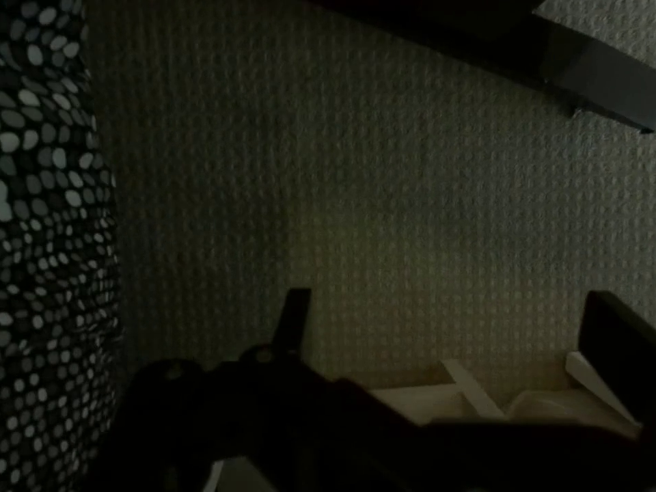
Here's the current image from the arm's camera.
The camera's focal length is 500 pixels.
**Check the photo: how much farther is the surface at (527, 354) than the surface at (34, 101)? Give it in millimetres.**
526 millimeters

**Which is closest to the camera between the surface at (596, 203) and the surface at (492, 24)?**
The surface at (492, 24)

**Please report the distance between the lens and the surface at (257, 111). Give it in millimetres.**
694 millimeters

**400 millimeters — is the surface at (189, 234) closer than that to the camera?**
Nope

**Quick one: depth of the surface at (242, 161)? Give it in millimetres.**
702 millimeters

